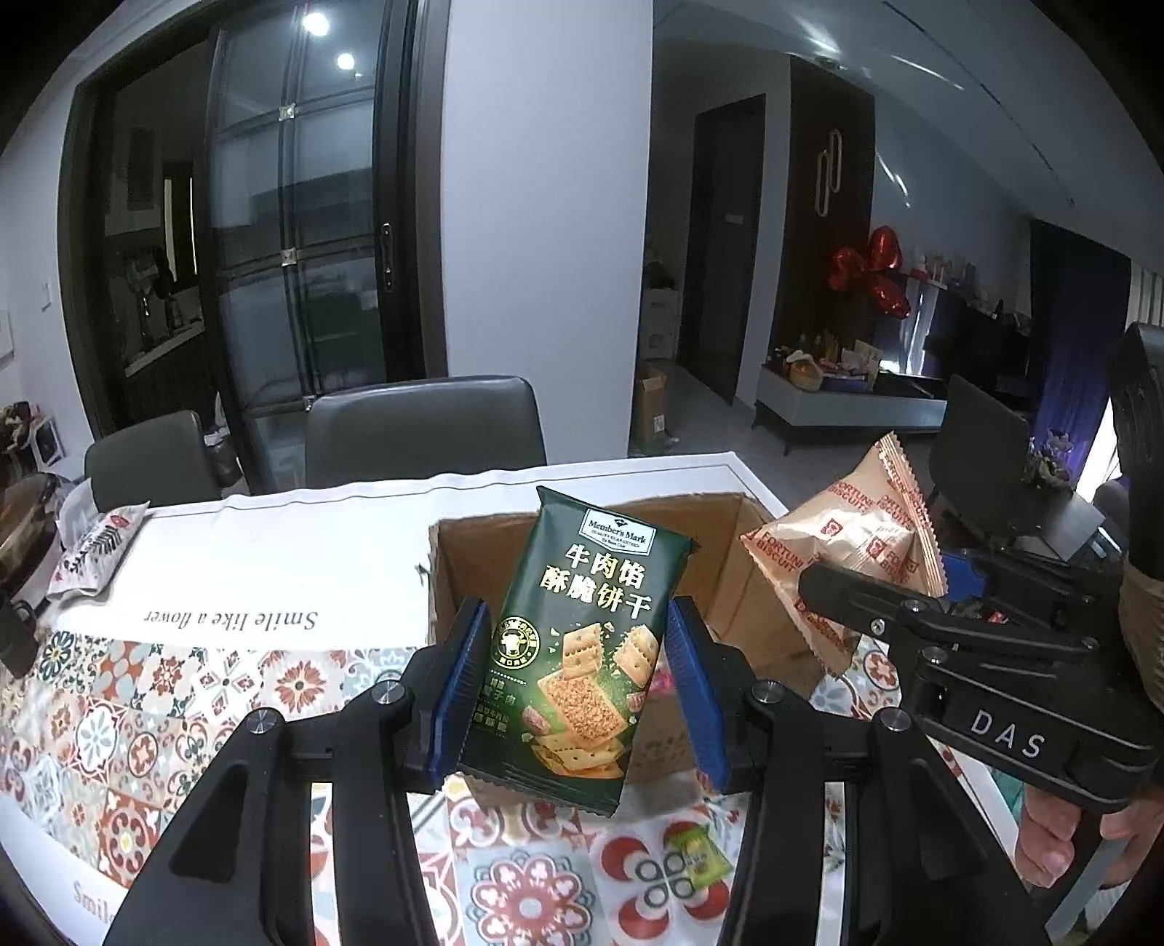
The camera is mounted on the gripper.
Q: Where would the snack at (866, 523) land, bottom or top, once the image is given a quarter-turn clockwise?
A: Bottom
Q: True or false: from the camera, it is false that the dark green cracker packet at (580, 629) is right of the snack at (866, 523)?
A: True
